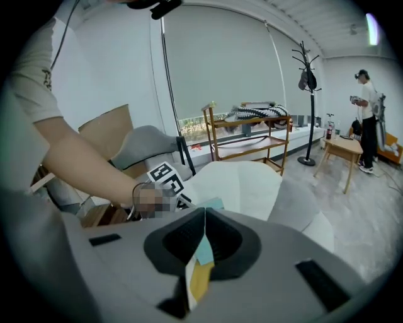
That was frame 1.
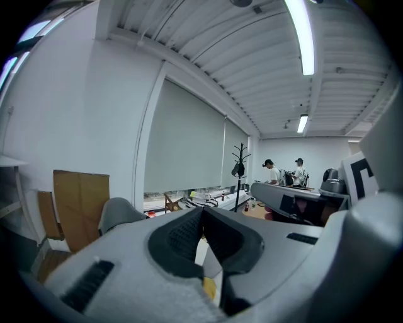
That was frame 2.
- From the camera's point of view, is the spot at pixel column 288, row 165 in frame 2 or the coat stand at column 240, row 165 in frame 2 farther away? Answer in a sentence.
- The spot at pixel column 288, row 165 in frame 2 is further away.
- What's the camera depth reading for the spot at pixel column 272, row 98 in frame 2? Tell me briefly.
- Around 69.0 in.
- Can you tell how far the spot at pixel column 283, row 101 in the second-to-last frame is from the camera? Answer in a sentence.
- The camera is 44.9 in from the spot at pixel column 283, row 101 in the second-to-last frame.
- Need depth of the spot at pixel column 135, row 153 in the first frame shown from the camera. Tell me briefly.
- 25.1 in from the camera.
